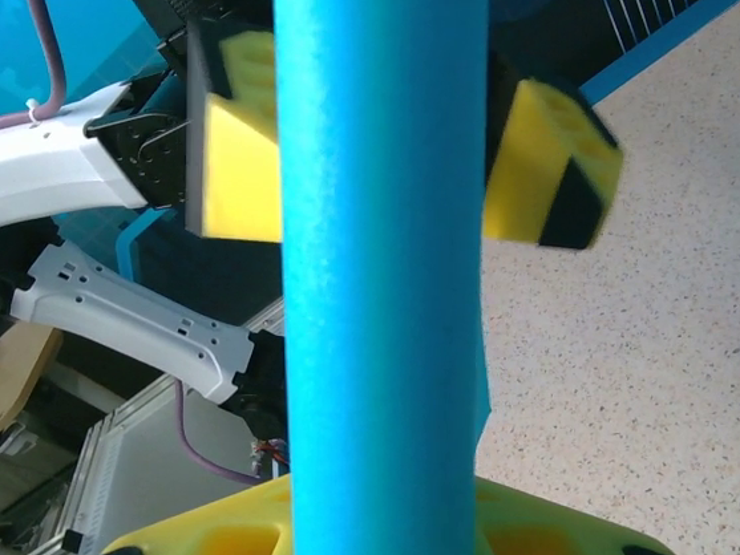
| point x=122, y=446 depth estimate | 86.6 centimetres. |
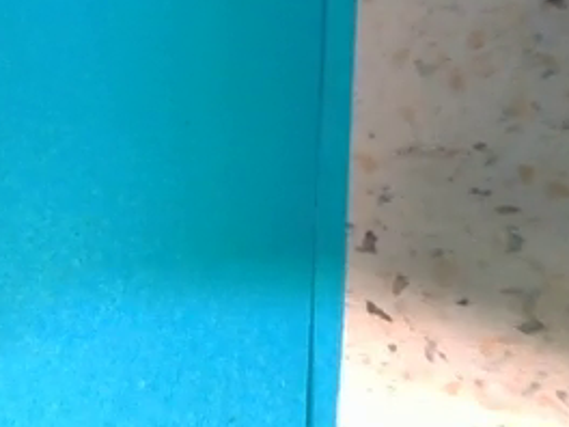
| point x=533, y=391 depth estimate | 11.7 centimetres. |
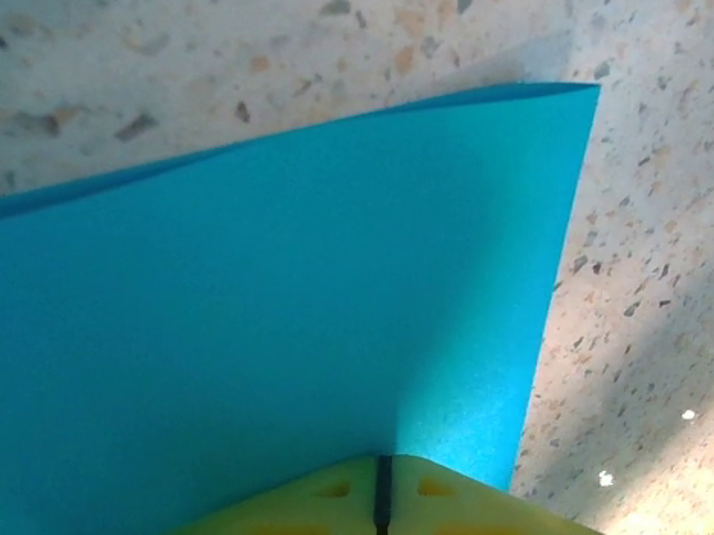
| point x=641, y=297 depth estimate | 11.4 centimetres. |
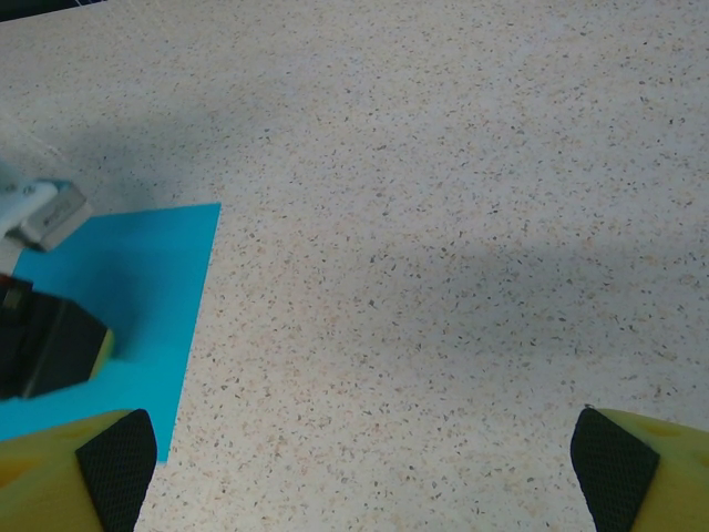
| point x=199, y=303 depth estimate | 31.5 centimetres. |
